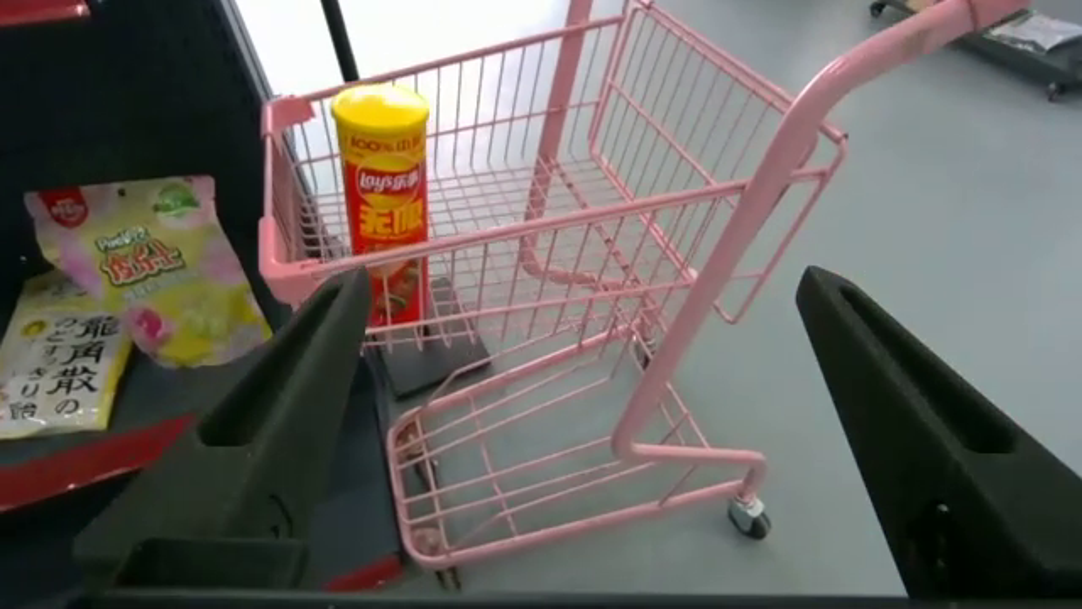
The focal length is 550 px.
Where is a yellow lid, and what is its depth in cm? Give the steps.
Position in the image: (381, 109)
Endpoints: (332, 108), (428, 108)
Apparent span = 428 − 332 = 96 px
True span ≈ 6.9 cm
Distance from the camera = focal length × true span ÷ apparent span = 550 × 6.9 ÷ 96 = 39.5 cm
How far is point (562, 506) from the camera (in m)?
1.015
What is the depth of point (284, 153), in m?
0.577
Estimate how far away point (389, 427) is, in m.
0.996
